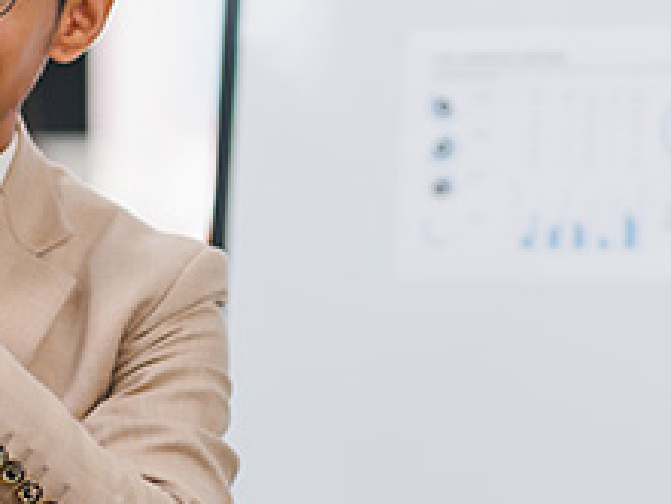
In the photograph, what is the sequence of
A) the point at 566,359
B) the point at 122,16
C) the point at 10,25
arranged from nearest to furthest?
1. the point at 10,25
2. the point at 566,359
3. the point at 122,16

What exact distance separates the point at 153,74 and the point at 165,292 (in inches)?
64.4

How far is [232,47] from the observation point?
285cm

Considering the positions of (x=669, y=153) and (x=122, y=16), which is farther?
(x=122, y=16)

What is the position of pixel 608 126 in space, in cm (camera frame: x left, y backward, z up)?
(-32, -272, 15)

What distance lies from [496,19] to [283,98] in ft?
0.91

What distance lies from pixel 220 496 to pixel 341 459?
2.53ft

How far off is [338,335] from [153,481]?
2.78 feet

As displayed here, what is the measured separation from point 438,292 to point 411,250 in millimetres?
61

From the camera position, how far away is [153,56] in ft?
12.1

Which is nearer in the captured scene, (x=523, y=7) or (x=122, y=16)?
(x=523, y=7)

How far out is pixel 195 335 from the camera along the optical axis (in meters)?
2.09

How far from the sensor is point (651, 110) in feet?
8.91

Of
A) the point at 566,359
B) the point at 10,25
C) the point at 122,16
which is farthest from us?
the point at 122,16

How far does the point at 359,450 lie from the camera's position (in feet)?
9.00

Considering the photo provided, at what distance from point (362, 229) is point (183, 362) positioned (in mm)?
754

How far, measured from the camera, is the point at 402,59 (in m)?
2.79

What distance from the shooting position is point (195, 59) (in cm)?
373

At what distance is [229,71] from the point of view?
2.85 m

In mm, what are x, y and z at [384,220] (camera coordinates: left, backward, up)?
(-58, -2773, 38)

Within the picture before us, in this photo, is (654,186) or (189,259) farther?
(654,186)

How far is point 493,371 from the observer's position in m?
2.72

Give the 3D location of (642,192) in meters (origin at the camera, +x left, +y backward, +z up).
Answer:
(-0.36, -2.71, 0.07)
